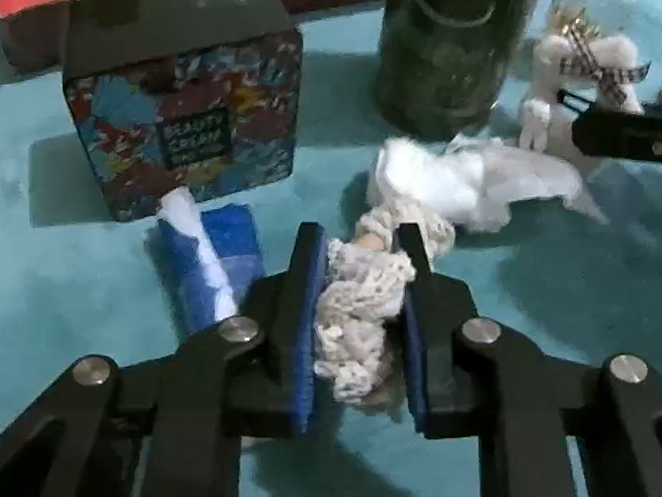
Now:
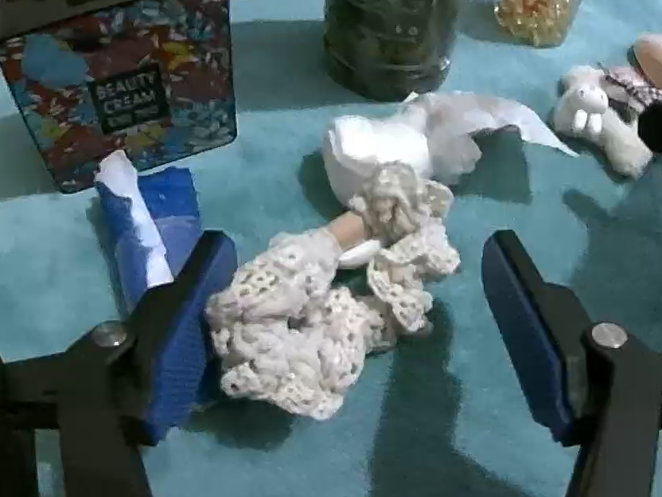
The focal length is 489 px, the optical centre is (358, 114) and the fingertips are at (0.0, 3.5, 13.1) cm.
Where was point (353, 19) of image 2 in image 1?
[411, 64]
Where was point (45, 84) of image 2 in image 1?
[113, 124]
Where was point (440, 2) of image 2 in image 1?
[496, 54]
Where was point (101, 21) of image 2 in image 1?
[176, 66]
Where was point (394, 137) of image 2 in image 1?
[440, 179]
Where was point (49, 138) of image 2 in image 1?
[111, 173]
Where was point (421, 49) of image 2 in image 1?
[473, 96]
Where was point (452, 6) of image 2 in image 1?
[506, 55]
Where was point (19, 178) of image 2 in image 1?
[71, 202]
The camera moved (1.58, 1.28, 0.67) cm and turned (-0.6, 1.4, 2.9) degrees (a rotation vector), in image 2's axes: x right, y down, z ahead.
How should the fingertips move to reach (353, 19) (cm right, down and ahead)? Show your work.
Same point in image 1: (411, 64)
Lens distortion: small
Corrected for the turn = (411, 64) rotated by (0.6, -1.4, -2.9) degrees = (396, 57)
Shift in x = 396 − 353 = 43 px
Pixels from centre = 396 − 358 = 38 px
Depth = (focal length × move right − pixels from centre × move ahead) ÷ shift = (489 × 1.58 − 38 × 0.67) ÷ 43 = (772.62 − 25.46) ÷ 43 = 747.16 ÷ 43 = 17.4 cm
Right of the camera = (x − centre x) × depth ÷ focal length = (353 − 358) × 17.4 ÷ 489 = -0.2 cm
Down from the camera = (y − centre y) × depth ÷ focal length = (19 − 114) × 17.4 ÷ 489 = -3.4 cm
From the fingertips = (right, down, depth) − fingertips = (-0.2, -3.4, 17.4) − (0.0, 3.5, 13.1) = (-0.2, -6.9, 4.3) cm
Between the fingers? no
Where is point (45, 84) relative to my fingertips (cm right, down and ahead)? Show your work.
Same point in image 1: (113, 124)
Lens distortion: too large to triangulate
Depth by eye ≈ 11.4 cm
Right of the camera ≈ -8.6 cm
Down from the camera ≈ -0.8 cm
From the fingertips = (right, down, depth) − fingertips = (-8.6, -0.8, 11.4) − (0.0, 3.5, 13.1) = (-8.6, -4.3, -1.7) cm
Between the fingers? no
